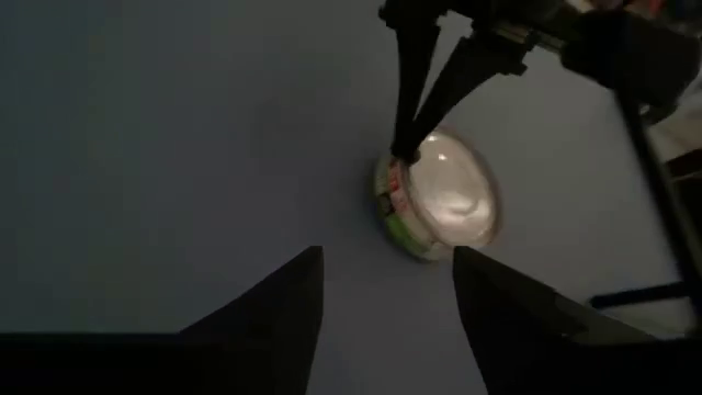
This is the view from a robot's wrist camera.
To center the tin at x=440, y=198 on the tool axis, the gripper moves 4.4 centimeters to the right and 2.3 centimeters down.
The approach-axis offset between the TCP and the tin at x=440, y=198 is 11.7 centimeters.
